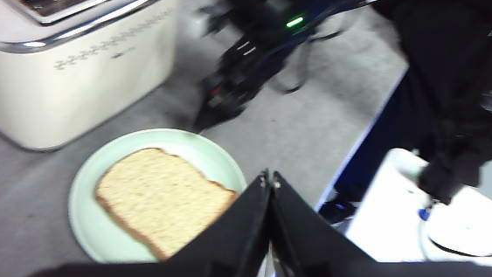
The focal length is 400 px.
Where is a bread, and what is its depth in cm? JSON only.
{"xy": [153, 191], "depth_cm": 47.3}
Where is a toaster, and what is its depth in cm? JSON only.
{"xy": [77, 49], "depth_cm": 41.0}
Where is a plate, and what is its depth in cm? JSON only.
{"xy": [104, 241], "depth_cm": 43.9}
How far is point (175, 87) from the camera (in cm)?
62.4
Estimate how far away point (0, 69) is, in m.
0.388
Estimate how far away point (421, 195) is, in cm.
59.3
